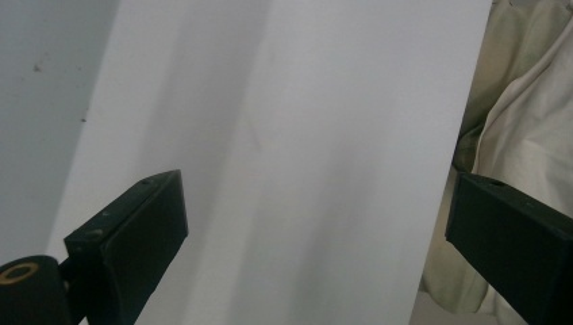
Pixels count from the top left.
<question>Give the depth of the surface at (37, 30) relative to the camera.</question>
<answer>7.0in</answer>
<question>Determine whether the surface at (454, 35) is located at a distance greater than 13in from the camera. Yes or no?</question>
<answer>no</answer>
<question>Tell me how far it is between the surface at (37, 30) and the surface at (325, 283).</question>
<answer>9.1in</answer>
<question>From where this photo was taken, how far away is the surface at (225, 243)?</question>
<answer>6.8in</answer>
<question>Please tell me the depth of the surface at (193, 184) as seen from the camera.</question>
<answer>6.9in</answer>
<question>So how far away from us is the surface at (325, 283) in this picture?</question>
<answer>6.8in</answer>
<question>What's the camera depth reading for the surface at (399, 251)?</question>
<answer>6.8in</answer>
